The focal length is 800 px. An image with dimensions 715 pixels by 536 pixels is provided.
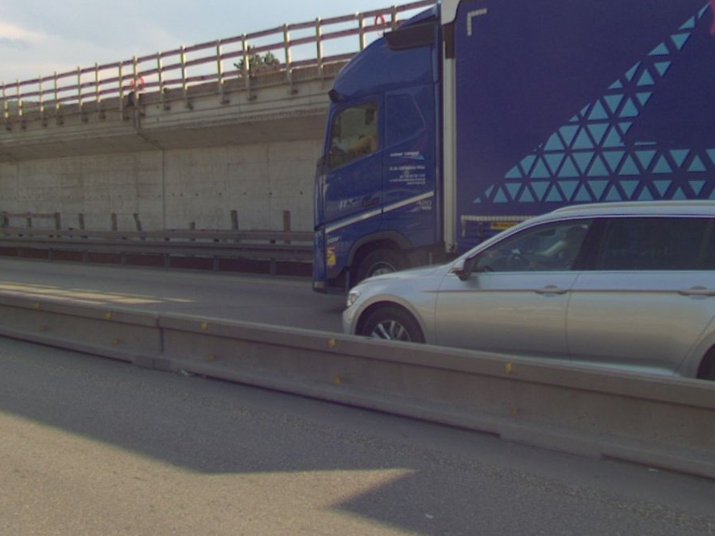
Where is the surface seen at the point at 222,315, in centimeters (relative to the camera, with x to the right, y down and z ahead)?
(-188, 63, 1122)

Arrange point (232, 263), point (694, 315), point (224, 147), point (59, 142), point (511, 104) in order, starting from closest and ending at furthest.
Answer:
point (694, 315) < point (511, 104) < point (232, 263) < point (224, 147) < point (59, 142)

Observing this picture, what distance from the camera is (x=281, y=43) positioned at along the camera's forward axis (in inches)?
802

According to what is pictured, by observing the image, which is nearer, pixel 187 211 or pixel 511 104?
pixel 511 104

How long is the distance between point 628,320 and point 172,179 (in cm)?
2200

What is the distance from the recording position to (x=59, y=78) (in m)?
27.5

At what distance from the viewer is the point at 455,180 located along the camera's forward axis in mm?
9735

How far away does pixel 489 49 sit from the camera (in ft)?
30.4

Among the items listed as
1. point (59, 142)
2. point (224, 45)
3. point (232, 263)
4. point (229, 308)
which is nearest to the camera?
point (229, 308)

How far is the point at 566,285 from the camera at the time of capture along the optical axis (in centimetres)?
554

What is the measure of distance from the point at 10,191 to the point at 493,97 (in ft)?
93.2

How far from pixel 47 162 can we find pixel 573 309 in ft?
94.8

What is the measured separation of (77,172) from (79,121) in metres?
3.07

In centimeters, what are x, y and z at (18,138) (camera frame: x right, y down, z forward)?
(-1283, -475, 2992)

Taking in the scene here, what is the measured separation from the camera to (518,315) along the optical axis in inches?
225

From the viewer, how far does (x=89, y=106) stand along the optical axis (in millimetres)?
26579

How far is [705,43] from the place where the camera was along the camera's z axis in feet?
25.4

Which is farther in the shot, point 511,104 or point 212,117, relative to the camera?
point 212,117

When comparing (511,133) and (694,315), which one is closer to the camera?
(694,315)

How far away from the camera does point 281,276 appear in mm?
18509

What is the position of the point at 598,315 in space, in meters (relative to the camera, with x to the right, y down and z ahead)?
(1.58, 0.30, 5.35)

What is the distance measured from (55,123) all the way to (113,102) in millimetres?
3446

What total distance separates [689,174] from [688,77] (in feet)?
3.05
